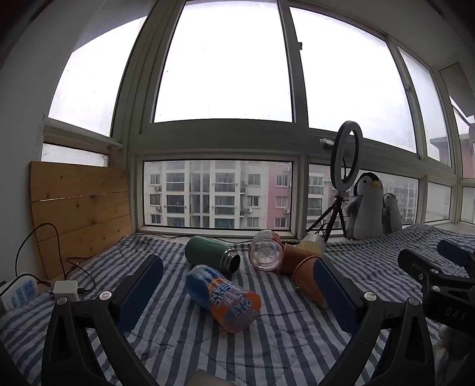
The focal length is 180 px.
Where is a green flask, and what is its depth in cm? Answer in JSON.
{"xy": [211, 255], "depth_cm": 39.0}
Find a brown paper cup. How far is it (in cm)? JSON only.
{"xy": [306, 279], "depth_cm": 28.4}
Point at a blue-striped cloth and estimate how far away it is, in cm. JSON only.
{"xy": [267, 341], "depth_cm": 18.9}
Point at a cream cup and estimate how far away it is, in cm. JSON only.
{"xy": [312, 243], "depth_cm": 41.2}
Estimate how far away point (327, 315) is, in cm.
23.0
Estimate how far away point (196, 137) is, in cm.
65.5
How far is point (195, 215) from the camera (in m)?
0.744
